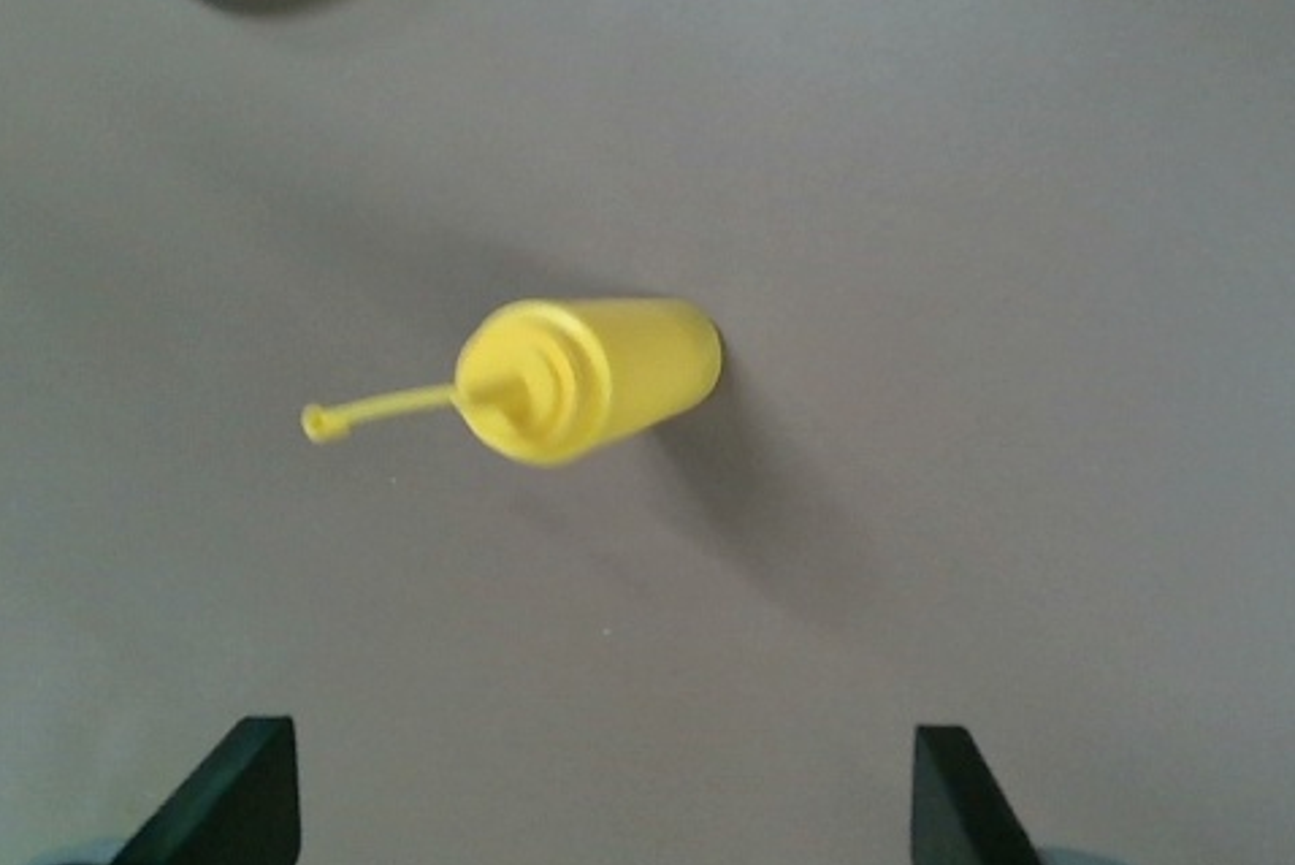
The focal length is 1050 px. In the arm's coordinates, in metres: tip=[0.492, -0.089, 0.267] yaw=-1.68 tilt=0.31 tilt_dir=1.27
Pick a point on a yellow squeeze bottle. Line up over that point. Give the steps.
Yellow squeeze bottle: pixel (559, 380)
Spot straight below the gripper: (851, 475)
Error right in the picture ≈ -0.062 m
Error up in the picture ≈ 0.048 m
Picture right, in the arm's axes = (cos(yaw), sin(yaw)) = (cos(-1.68), sin(-1.68)) = (-0.109, -0.994)
Picture up, in the arm's axes = (-sin(yaw), cos(yaw)) = (0.994, -0.109)
Move = error right × picture right + error up × picture up = -0.062 × (-0.109, -0.994) + 0.048 × (0.994, -0.109) = (0.054, 0.056) m
New position = tip + move = (0.492, -0.089) + (0.054, 0.056) = (0.546, -0.033) m
Distance to move = √(0.054² + 0.056²) = 0.078 m
Lined up before moving (within 0.02 m)? 0.078 ≥ 0.02, so no
